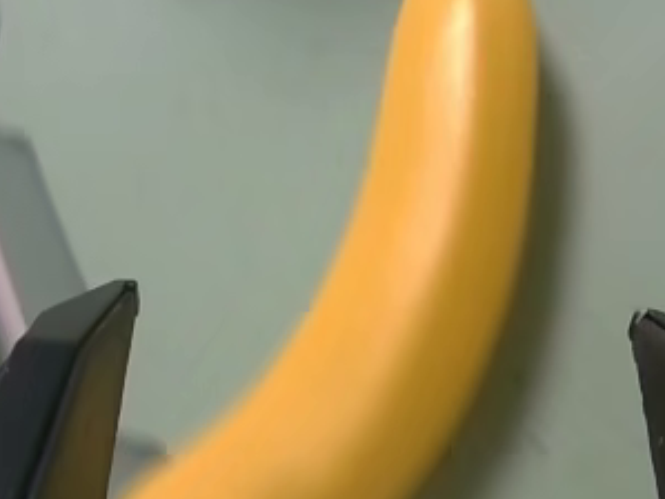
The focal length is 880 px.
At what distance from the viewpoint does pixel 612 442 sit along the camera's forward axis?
0.532 ft

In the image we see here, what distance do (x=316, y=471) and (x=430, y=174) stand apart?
5.6cm

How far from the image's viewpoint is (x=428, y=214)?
15.7 cm

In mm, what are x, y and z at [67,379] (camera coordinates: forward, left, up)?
(95, 29, -14)

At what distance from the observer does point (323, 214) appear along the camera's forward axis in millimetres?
204

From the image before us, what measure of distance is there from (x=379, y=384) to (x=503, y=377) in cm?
3.5

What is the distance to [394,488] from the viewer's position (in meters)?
0.157

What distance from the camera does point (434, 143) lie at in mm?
161

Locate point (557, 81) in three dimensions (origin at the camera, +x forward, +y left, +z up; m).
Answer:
(0.188, -0.047, 0.035)

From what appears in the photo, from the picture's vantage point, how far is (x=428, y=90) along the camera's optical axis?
0.165 meters

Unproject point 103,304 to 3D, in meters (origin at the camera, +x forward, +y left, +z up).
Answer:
(0.113, 0.030, -0.007)

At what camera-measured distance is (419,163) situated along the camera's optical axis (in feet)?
0.525

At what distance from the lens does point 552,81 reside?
0.189 meters

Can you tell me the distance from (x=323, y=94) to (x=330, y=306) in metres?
0.073

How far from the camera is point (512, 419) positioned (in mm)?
172
